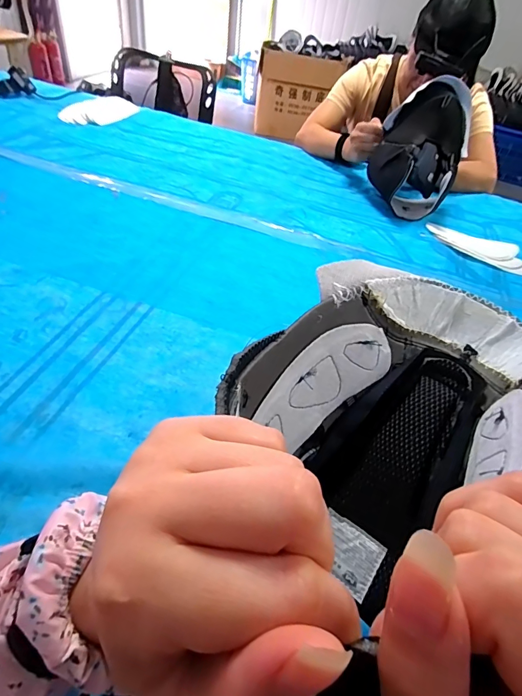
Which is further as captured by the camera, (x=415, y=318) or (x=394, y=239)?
(x=394, y=239)

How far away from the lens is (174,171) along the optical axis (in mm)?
897

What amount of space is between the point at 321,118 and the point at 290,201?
1.399 ft

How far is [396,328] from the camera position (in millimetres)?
284

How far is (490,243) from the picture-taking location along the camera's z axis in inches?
31.75

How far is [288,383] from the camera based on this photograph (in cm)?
23.5

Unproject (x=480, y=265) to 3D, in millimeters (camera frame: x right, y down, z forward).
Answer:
(413, -154, 766)

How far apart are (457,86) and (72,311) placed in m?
0.85

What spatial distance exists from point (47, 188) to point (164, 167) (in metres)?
0.25

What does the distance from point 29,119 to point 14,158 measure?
24.0cm

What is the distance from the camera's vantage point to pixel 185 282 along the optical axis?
0.62m

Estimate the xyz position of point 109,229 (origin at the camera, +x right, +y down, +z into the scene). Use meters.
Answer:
(-0.258, -0.202, 0.694)

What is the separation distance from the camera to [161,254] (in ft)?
2.15

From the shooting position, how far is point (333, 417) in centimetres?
27.2

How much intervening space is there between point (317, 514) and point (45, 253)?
2.186ft

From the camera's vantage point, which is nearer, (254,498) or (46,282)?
(254,498)

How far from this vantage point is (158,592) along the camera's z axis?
0.09m

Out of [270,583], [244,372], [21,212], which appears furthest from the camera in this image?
[21,212]

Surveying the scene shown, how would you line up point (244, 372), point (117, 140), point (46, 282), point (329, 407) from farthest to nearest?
point (117, 140), point (46, 282), point (329, 407), point (244, 372)

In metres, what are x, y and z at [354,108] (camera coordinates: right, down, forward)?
(0.257, -0.659, 1.122)

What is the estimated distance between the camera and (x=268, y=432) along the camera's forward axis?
13.5 cm

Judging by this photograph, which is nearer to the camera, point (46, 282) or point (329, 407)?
point (329, 407)

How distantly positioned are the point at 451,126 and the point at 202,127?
617 millimetres
